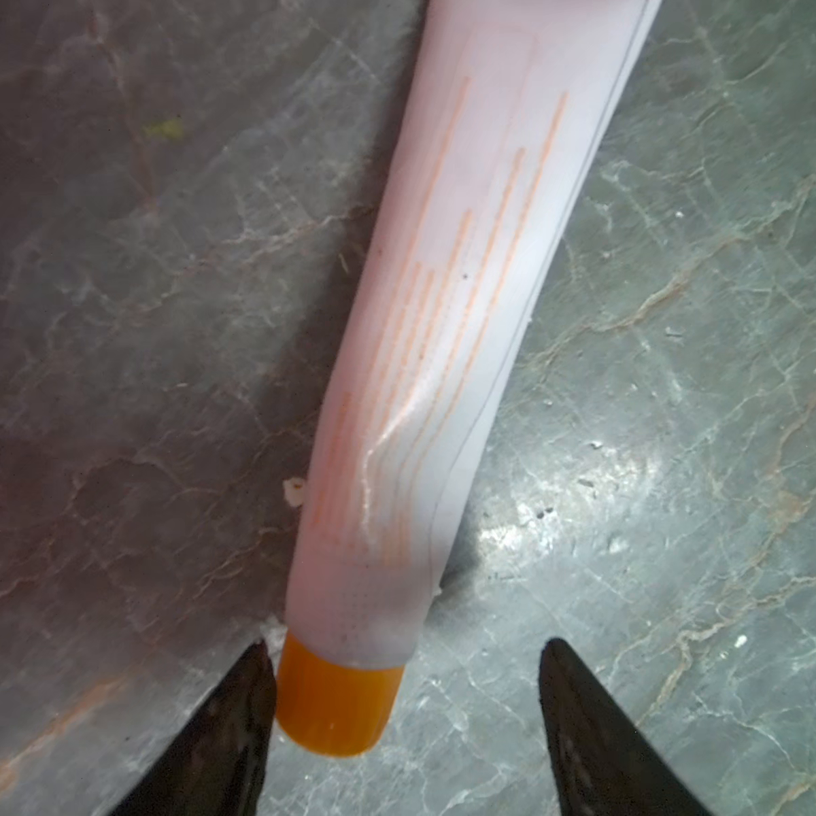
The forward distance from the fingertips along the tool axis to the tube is 4.8 cm.
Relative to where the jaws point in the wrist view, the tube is 10.3 cm up.
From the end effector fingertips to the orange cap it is 1.8 cm.
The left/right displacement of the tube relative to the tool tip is 2.3 cm right.
